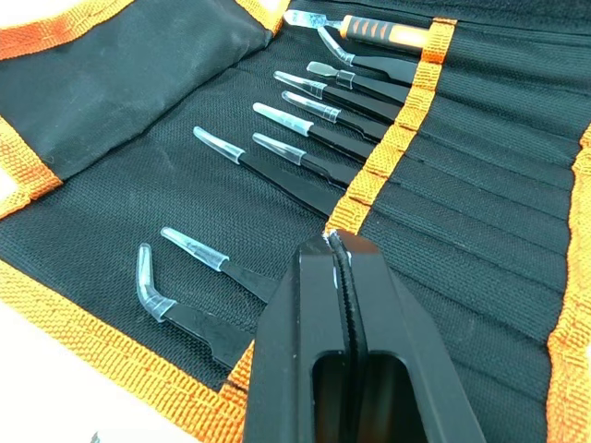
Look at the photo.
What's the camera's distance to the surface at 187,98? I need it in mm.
The camera is separated from the surface at 187,98 by 169 millimeters.
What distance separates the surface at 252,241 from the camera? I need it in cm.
The surface at 252,241 appears at a camera distance of 12.3 centimeters.
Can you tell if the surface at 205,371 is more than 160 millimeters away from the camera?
no
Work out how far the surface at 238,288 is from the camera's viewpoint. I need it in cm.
Seen from the camera, the surface at 238,288 lies at a depth of 11.3 centimeters.
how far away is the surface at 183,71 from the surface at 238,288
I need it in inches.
From the surface at 238,288 to the surface at 183,71 it is 4.4 inches.
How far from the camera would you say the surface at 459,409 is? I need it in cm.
The surface at 459,409 sits 5.3 centimeters from the camera.
